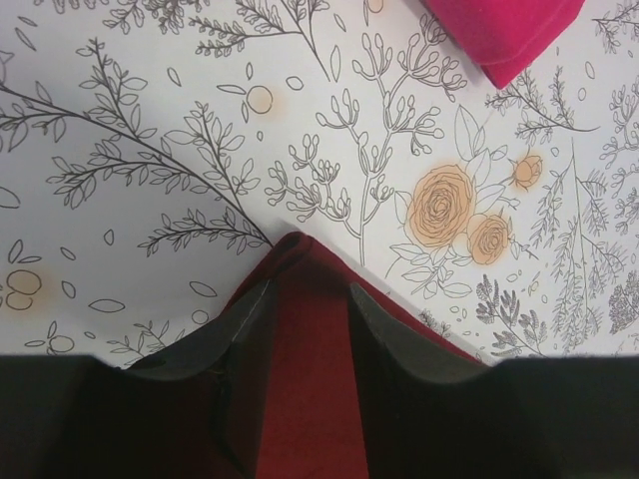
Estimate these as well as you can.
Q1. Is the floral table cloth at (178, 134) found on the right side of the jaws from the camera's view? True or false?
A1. false

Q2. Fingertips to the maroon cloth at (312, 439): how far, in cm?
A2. around 8.9 cm

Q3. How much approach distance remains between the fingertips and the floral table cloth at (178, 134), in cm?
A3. around 2.4 cm

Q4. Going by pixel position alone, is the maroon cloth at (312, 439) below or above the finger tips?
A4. below

